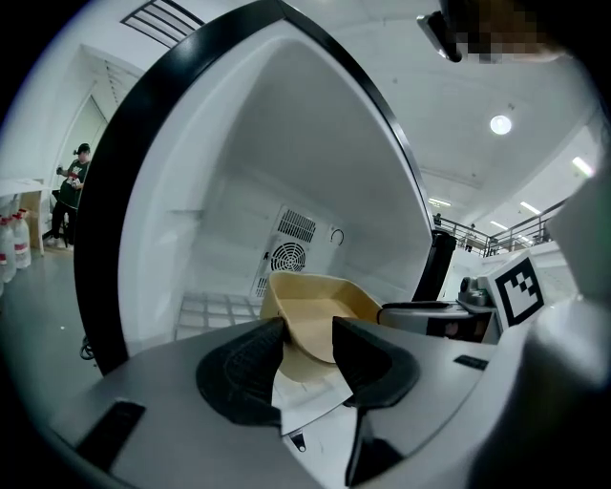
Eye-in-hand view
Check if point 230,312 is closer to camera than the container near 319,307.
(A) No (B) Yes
(A)
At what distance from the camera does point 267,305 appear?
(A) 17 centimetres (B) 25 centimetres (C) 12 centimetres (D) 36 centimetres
(C)
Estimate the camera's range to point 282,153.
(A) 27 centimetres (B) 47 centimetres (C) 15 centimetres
(C)
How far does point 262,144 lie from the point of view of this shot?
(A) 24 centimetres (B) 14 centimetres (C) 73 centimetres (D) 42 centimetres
(B)
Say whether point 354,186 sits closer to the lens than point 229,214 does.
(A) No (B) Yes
(B)
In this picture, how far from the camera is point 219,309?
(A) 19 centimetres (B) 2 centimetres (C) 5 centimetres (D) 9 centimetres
(A)
